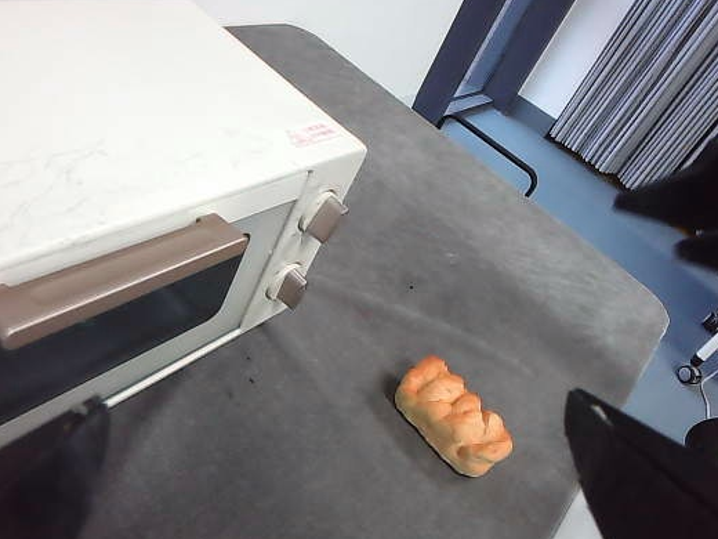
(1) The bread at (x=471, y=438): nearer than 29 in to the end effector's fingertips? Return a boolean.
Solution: True
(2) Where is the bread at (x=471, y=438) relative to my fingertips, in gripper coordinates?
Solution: Right 4.2 in; down 9.6 in; forward 12.7 in
